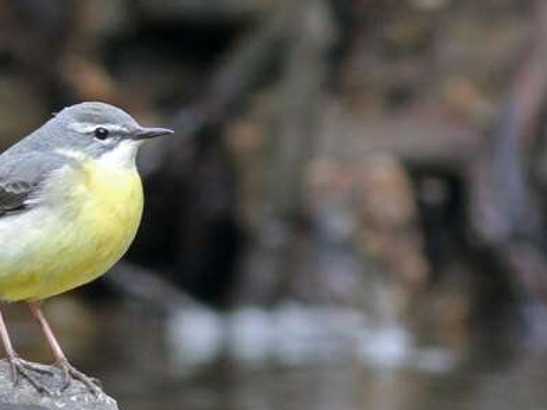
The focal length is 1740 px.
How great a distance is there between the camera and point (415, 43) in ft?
49.9

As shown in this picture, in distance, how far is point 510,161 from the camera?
13.6 metres

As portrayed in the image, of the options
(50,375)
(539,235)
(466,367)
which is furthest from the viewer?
(539,235)

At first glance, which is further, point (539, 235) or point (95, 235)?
point (539, 235)

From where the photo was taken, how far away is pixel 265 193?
1340 cm

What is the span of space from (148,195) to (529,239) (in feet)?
9.90

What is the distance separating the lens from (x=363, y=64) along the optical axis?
15101 millimetres

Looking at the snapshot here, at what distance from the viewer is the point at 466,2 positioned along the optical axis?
15445mm

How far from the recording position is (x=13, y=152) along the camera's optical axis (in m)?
6.34

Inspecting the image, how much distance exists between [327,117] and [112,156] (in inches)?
322

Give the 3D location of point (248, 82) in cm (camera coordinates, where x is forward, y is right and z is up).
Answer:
(1369, -20, 97)

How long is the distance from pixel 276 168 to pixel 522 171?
1945mm

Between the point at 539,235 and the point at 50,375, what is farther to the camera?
the point at 539,235

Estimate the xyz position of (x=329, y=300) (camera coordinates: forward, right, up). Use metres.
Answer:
(13.34, 0.43, -0.74)

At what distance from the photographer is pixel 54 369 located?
5.77 meters

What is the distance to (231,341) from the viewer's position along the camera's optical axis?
12988 mm

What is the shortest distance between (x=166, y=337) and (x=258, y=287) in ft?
2.84

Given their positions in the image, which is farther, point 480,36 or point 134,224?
point 480,36

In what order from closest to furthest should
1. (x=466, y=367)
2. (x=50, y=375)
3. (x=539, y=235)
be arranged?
(x=50, y=375), (x=466, y=367), (x=539, y=235)

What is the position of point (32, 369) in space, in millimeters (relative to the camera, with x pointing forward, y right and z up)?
(5696, -793, -541)

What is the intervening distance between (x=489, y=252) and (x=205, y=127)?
2435mm

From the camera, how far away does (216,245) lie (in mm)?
13915

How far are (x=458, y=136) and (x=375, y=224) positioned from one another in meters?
1.21
